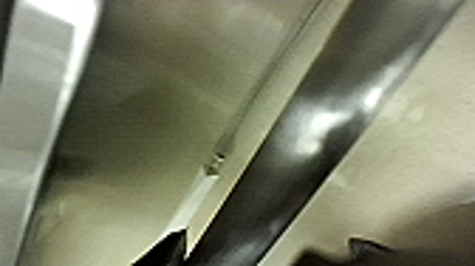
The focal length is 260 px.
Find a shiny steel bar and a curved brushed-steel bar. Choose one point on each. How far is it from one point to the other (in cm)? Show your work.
Shiny steel bar: pixel (52, 26), depth ≈ 10.7 cm
Curved brushed-steel bar: pixel (385, 29), depth ≈ 8.8 cm
Gap in the image plane ≈ 12.9 cm
Depth gap = 10.7 − 8.8 = 1.9 cm
Total distance = √(gap in the image plane² + depth gap²) = √(12.9² + 1.9²) = 13.0 cm
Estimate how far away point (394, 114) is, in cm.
65.7
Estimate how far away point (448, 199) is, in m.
0.59
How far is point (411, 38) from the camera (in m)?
0.09
